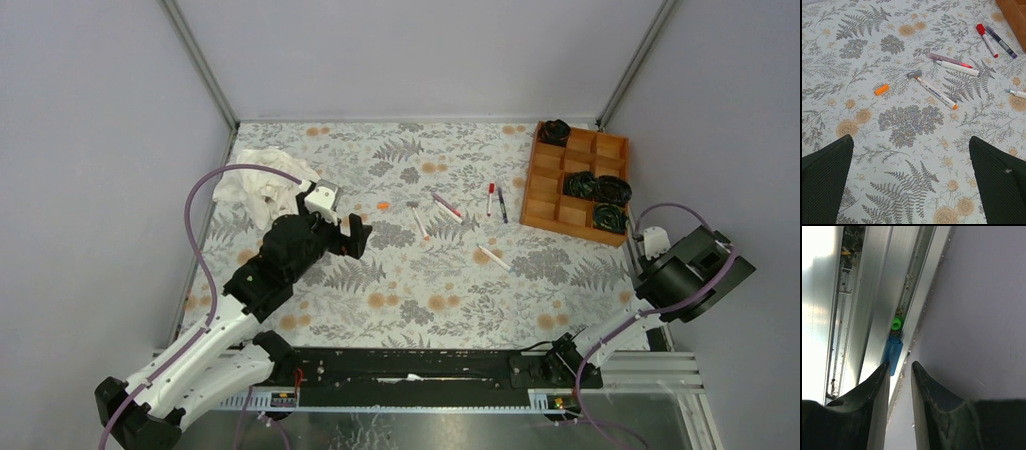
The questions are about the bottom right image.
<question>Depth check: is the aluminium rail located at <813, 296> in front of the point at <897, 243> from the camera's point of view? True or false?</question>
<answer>true</answer>
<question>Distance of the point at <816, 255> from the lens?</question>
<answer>~8 cm</answer>
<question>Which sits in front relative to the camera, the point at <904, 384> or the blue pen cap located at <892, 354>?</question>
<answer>the blue pen cap located at <892, 354></answer>
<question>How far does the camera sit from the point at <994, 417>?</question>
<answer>~3 cm</answer>
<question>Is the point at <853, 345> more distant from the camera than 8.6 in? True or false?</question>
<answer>false</answer>
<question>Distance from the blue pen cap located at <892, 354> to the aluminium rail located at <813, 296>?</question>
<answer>~8 cm</answer>
